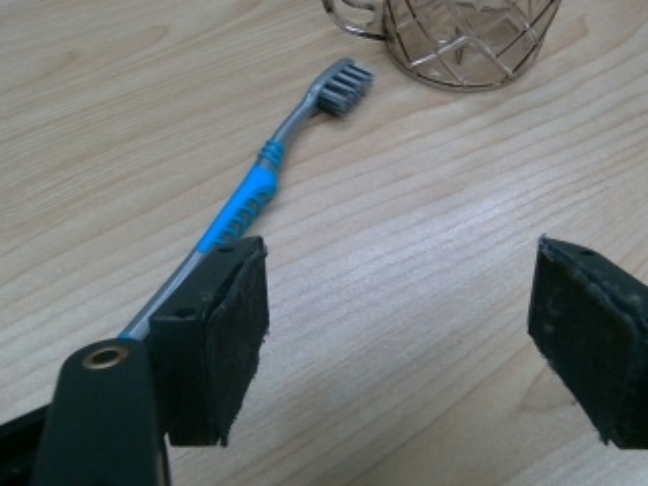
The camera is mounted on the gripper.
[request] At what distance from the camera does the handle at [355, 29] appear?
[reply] 19.1 centimetres
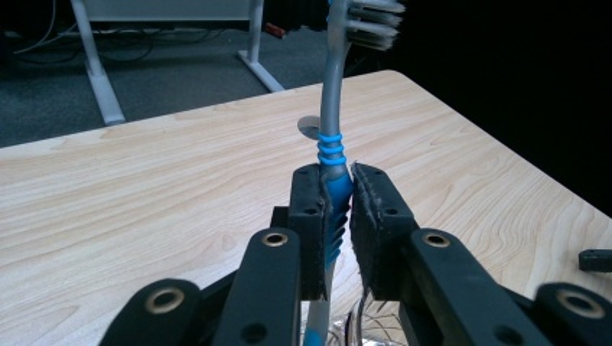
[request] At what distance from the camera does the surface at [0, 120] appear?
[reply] 109.4 centimetres
